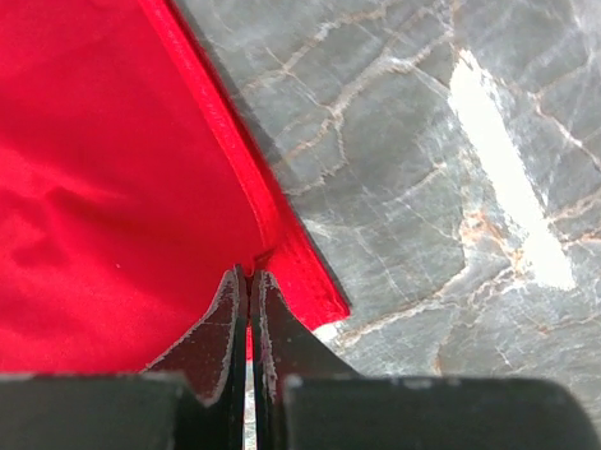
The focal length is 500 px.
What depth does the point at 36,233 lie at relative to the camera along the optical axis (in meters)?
0.193

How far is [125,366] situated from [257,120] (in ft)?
0.389

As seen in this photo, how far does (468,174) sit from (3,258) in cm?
18.5

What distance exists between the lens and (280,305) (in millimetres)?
114

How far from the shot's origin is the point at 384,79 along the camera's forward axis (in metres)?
0.161

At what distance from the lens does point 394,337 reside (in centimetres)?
19.4

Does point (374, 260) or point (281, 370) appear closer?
point (281, 370)

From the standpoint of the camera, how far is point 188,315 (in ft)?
0.638

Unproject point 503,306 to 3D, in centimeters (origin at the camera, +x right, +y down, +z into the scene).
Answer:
(7.1, 2.9, 18.2)

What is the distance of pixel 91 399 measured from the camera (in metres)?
0.033

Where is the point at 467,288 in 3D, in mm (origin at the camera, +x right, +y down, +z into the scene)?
(59, 22, 182)

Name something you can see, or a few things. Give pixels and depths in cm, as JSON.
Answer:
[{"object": "napkin", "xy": [45, 159], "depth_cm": 18.3}]

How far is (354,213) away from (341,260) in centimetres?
1.9

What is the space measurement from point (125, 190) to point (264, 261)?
5.8 cm

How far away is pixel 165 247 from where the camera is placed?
187mm

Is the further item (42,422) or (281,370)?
(281,370)

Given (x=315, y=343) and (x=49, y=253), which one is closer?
(x=315, y=343)

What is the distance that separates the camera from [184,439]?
0.131ft
